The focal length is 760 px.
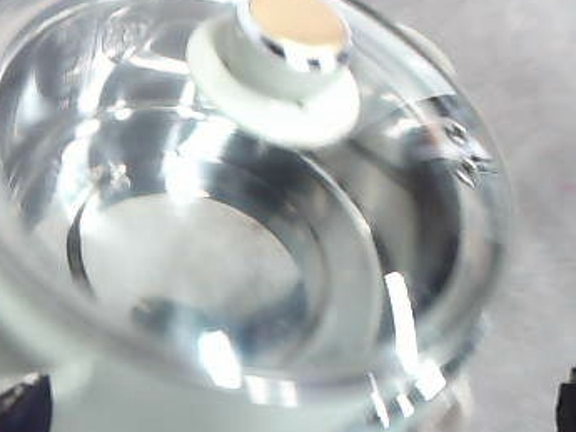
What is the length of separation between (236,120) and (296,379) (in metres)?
0.099

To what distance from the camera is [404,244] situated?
15.38 inches

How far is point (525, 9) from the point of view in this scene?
759 mm

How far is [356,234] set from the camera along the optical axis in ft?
1.404

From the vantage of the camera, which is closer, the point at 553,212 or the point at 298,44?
the point at 298,44

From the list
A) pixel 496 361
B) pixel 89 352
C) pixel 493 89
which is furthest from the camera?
pixel 493 89

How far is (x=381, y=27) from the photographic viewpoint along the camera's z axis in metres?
0.396

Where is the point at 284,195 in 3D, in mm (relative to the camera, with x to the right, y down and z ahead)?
(-2, -12, 441)

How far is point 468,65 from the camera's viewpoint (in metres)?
0.663

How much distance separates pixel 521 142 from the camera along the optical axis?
2.039 ft

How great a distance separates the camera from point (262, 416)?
0.848 feet

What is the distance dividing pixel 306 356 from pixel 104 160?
0.145 m

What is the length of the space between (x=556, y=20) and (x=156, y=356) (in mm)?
654

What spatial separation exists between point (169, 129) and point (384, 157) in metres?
0.116

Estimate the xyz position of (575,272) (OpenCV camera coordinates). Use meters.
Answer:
(0.208, 0.041, 0.545)

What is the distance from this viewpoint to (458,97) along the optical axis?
389 mm

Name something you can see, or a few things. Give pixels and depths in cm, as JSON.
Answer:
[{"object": "lid", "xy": [214, 162], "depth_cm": 43.1}]

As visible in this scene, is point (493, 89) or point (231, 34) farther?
point (493, 89)
